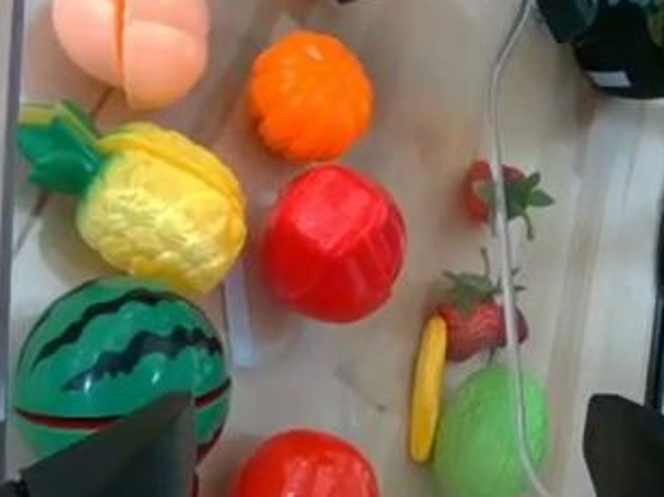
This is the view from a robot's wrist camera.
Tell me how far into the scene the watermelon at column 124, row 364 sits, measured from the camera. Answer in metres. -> 0.182 m
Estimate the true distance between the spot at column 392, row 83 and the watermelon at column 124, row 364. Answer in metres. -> 0.227 m
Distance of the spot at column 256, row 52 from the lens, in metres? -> 0.310 m
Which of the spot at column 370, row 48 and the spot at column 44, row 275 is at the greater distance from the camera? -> the spot at column 370, row 48
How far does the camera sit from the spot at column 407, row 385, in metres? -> 0.319 m
